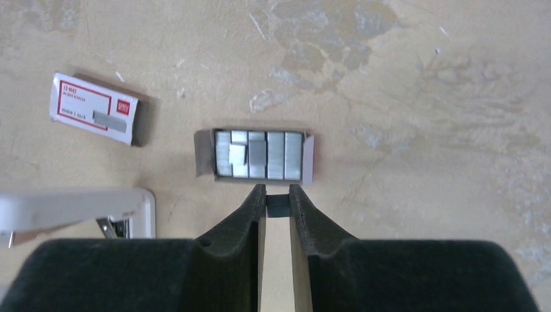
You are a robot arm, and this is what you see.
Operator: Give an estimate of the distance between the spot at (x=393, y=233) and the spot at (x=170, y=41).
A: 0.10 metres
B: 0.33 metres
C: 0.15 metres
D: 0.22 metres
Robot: D: 0.22 metres
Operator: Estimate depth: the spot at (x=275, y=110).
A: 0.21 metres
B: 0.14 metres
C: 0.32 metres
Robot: A: 0.21 metres
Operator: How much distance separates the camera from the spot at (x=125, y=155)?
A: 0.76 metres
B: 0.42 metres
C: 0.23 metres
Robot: C: 0.23 metres
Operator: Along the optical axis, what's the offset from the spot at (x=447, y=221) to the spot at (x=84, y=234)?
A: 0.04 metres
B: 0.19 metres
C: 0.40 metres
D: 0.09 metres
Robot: A: 0.04 metres
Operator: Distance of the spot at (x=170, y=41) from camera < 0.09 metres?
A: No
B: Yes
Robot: A: No
